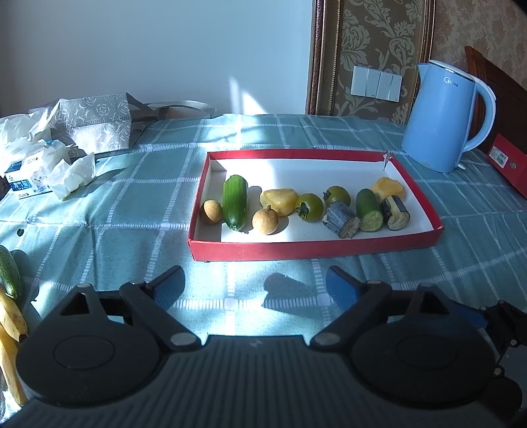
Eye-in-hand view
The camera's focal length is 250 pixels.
Tell me the coordinates of the blue kettle in the camera's frame of reference, where the axes are x right, y down, z forward, in mm. -> (387, -183, 364)
What is the position of the whole cucumber expressed in the camera frame? Axes: x right, y down, z forward. Answer in mm. -> (-24, -8, 283)
